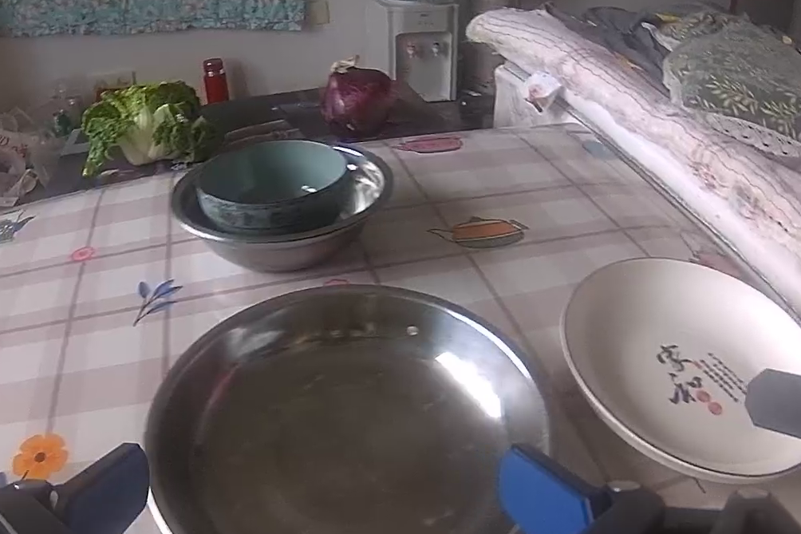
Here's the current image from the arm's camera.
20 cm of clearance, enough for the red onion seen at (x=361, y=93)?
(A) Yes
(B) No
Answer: (A)
